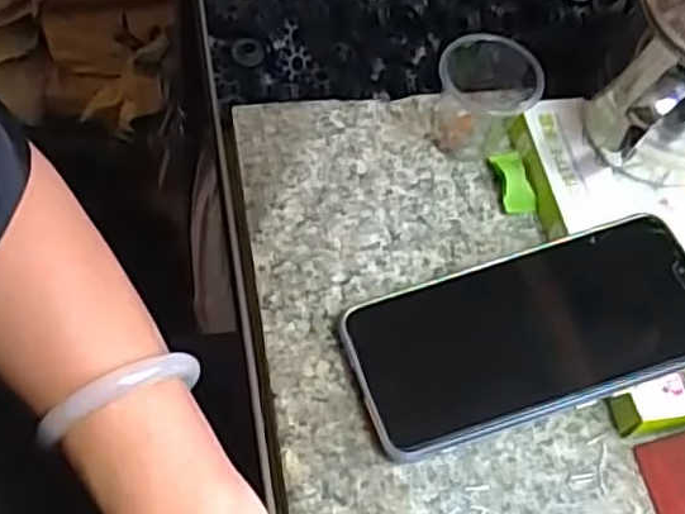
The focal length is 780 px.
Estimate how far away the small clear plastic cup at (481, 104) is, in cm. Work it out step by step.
Edge pixels: (484, 33), (484, 159)
Actual span ≈ 6.3 cm
Span in pixels = 159 - 33 = 126 px
Depth = focal length * actual span / span in pixels = 780 * 6.3 / 126 = 39.0 cm
